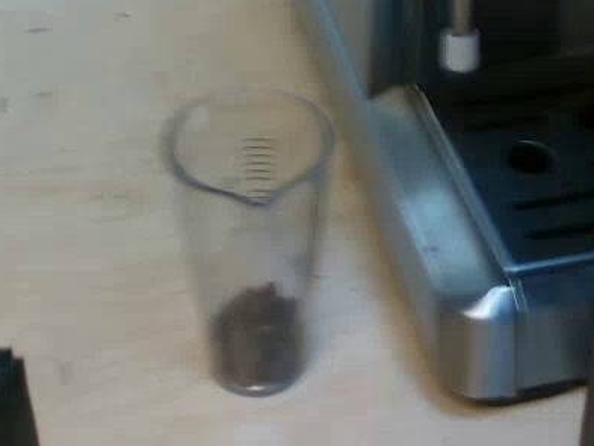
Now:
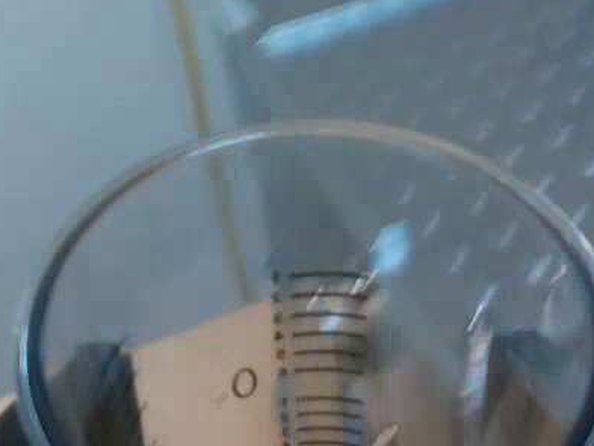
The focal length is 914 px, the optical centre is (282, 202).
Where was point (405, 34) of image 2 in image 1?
out of view
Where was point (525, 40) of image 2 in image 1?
out of view
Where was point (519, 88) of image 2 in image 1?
out of view
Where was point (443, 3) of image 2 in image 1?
out of view
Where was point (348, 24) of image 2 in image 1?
out of view
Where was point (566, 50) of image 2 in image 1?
out of view
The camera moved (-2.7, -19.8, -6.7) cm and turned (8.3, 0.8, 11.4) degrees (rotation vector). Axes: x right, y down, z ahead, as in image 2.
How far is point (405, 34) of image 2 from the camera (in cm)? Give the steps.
In image 1: out of view, so can't triangulate
Depth by eye: about 37.3 cm
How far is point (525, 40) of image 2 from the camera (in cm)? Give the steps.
In image 1: out of view, so can't triangulate
Depth by eye: about 35.1 cm
